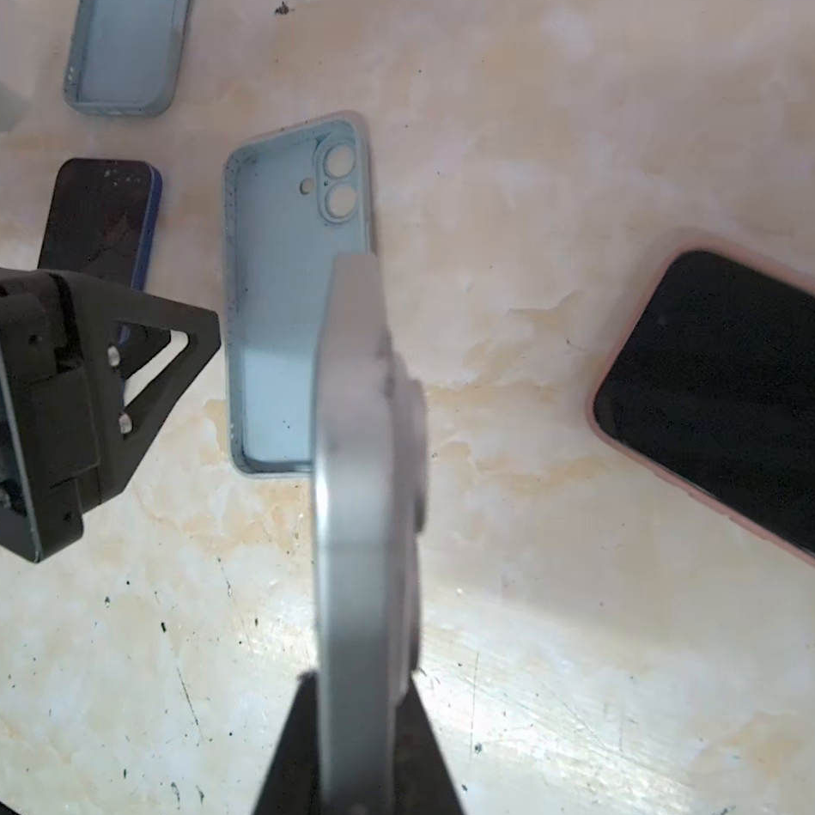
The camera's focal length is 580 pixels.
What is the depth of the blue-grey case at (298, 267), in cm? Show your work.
True size ≈ 15.2 cm
Opposite edges: (298, 127), (298, 473)
Apparent size = 473 − 127 = 346 px
Depth = focal length × true size ÷ apparent size = 580 × 15.2 ÷ 346 = 25.5 cm
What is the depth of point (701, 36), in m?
0.22
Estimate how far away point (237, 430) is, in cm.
27.5
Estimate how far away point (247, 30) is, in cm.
29.6
